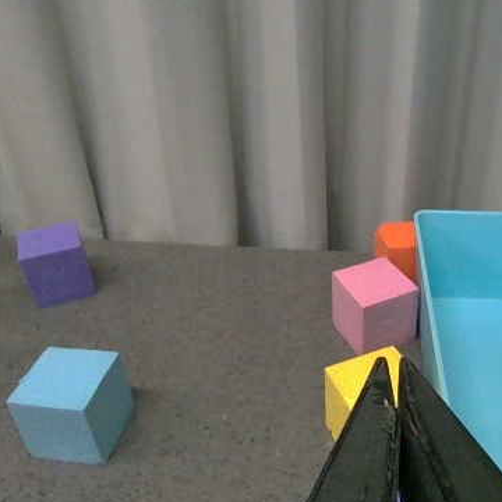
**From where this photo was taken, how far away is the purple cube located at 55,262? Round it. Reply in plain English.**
Along the camera's viewing axis, the purple cube located at 55,262 is 22in out.

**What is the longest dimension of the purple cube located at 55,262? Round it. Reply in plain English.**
Based on the photo, the length of the purple cube located at 55,262 is estimated at 3in.

